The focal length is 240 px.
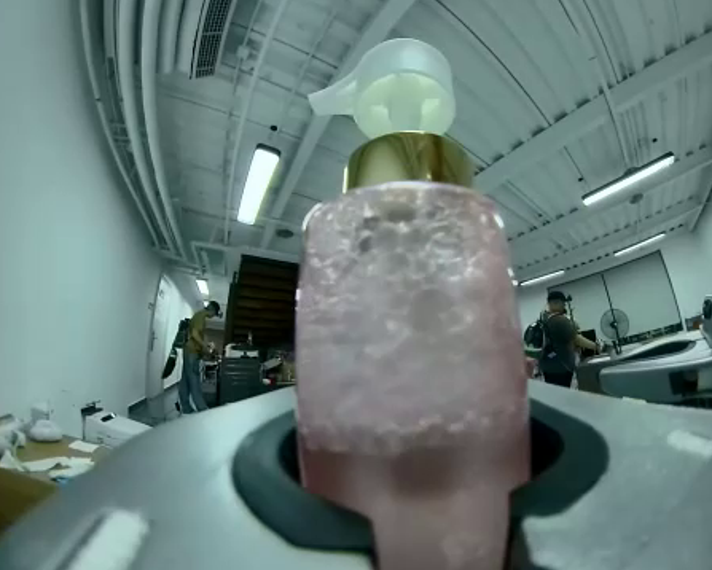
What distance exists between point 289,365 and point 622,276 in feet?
21.174

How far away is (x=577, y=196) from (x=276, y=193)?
12.181ft

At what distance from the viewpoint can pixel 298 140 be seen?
1.806 metres

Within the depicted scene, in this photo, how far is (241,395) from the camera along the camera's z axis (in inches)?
115.79

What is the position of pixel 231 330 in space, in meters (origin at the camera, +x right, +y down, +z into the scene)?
(-2.225, 0.828, 4.289)

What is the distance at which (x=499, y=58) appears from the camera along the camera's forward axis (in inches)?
36.99

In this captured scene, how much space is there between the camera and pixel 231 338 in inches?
169.07

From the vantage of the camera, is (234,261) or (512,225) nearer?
(512,225)

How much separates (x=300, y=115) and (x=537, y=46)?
67.96 inches

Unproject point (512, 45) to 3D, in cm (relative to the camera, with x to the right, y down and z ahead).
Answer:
(87.3, -147.7, 83.3)

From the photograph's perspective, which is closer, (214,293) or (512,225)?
(512,225)

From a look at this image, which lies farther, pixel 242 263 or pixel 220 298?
pixel 220 298

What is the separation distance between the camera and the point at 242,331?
4.418 metres

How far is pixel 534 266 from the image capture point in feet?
13.590

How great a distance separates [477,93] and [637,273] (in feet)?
17.052

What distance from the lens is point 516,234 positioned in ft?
10.600

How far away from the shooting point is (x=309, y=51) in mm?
1086

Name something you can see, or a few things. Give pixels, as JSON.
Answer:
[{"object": "bottle", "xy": [405, 324]}]
